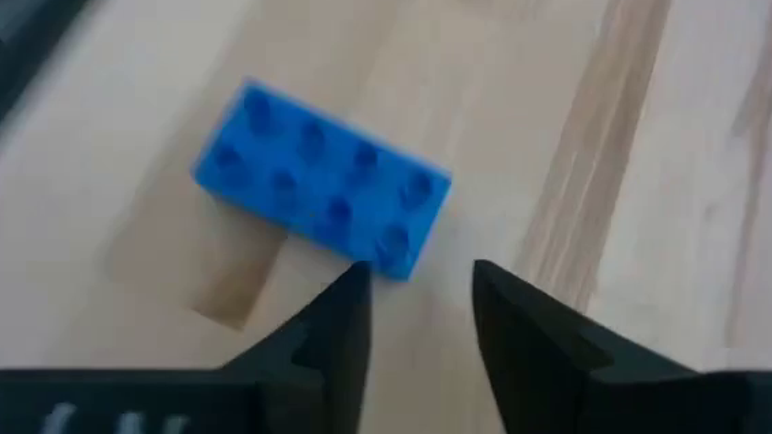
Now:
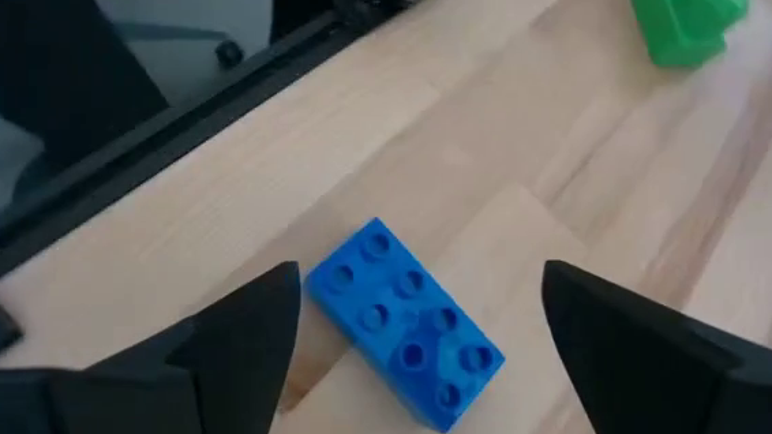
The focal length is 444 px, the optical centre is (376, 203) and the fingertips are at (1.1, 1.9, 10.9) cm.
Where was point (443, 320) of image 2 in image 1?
[362, 166]
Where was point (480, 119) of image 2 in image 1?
out of view
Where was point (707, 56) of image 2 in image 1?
out of view
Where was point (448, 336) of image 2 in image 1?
[374, 180]
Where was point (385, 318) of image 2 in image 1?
[298, 187]
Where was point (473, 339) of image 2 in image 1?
[404, 171]
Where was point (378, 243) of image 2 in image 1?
[258, 109]
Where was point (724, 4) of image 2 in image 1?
out of view
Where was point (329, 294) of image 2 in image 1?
[231, 188]
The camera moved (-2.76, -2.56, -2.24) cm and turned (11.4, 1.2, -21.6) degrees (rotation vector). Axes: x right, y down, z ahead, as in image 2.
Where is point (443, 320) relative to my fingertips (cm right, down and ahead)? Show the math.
Match in image 1: (362, 166)
Lens distortion: small
Without the rotation = (362, 166) rotated by (-11.4, -1.2, 21.6) degrees = (351, 248)
Disparity in x = 351 − 443 = -92 px
Pixels from centre = 351 − 376 = -25 px
Depth = (focal length × move right − pixels from centre × move ahead) ÷ disparity = (444 × (-2.76) − (-25) × (-2.24)) ÷ (-92) = (-1225.44 − 56) ÷ (-92) = -1281.44 ÷ (-92) = 13.9 cm
Right of the camera = (x − centre x) × depth ÷ focal length = (443 − 376) × 13.9 ÷ 444 = 2.1 cm
Down from the camera = (y − centre y) × depth ÷ focal length = (320 − 203) × 13.9 ÷ 444 = 3.7 cm
From the fingertips = (right, down, depth) − fingertips = (2.1, 3.7, 13.9) − (1.1, 1.9, 10.9) = (1.0, 1.8, 3.0) cm
Between the fingers? no
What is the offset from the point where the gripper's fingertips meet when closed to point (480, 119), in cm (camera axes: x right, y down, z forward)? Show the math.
Match in image 1: out of view, so can't triangulate
Depth by eye ≈ 20.2 cm
Right of the camera = (x − centre x) × depth ÷ focal length = (480 − 376) × 20.2 ÷ 444 = 4.7 cm
Down from the camera = (y − centre y) × depth ÷ focal length = (119 − 203) × 20.2 ÷ 444 = -3.8 cm
From the fingertips = (right, down, depth) − fingertips = (4.7, -3.8, 20.2) − (1.1, 1.9, 10.9) = (3.6, -5.7, 9.3) cm
Between the fingers? no
